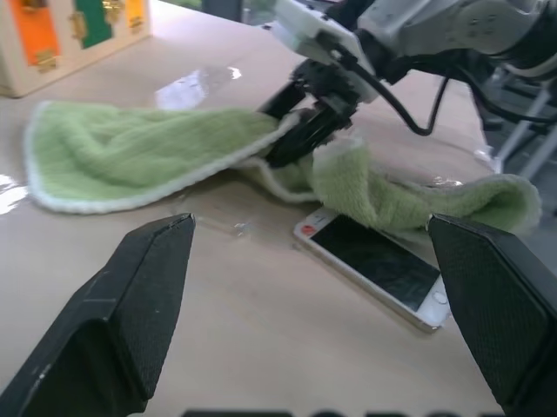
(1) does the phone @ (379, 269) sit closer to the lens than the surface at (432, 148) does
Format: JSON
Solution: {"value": true}
